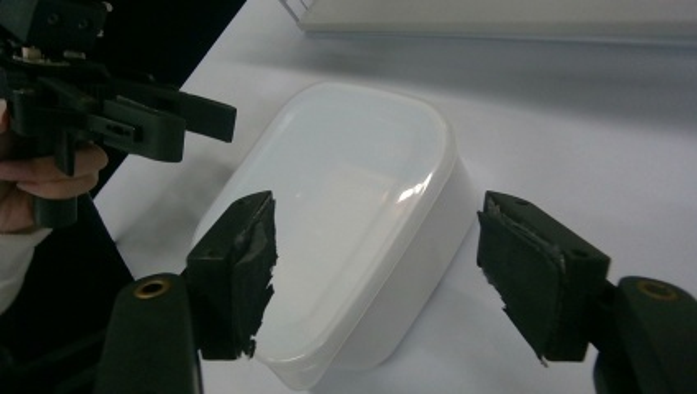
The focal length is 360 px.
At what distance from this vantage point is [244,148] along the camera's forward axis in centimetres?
32.9

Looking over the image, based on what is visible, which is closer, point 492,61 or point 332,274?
point 332,274

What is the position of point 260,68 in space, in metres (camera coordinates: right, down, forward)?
(-0.095, -0.139, 0.386)

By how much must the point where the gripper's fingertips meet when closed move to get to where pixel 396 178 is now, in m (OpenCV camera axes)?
(0.010, -0.014, 0.028)

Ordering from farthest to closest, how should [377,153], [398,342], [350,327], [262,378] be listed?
[262,378] > [398,342] > [377,153] > [350,327]

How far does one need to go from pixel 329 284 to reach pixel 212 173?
9.55 inches

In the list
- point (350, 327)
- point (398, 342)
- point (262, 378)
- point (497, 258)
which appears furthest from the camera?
point (262, 378)

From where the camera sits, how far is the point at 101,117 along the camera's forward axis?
177 millimetres

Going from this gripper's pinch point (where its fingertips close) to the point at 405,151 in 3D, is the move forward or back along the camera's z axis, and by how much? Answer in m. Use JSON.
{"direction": "forward", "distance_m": 0.032}

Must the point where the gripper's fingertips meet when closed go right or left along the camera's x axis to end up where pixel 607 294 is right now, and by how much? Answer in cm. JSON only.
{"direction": "right", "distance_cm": 4.0}

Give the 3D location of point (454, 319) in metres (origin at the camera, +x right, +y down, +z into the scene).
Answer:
(0.050, 0.058, 0.167)

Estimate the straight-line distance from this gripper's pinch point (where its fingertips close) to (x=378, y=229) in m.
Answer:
0.023

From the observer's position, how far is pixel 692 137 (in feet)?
0.488

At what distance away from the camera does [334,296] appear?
0.433ft

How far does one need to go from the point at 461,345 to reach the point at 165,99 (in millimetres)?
219

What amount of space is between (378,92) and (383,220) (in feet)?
0.216

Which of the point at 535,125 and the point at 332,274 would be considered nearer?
the point at 332,274

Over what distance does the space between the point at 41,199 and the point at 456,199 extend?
0.260 meters

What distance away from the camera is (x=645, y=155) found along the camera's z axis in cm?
15.5

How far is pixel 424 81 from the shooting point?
0.809 ft

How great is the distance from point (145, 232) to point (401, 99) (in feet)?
1.029

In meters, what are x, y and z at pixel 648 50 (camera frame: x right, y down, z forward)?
(0.147, -0.072, 0.174)

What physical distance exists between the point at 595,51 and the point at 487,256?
0.161 m

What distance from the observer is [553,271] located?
0.226 feet

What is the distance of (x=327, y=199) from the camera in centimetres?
15.5

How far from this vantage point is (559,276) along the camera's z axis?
0.067 metres

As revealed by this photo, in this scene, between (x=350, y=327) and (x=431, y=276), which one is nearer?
(x=350, y=327)
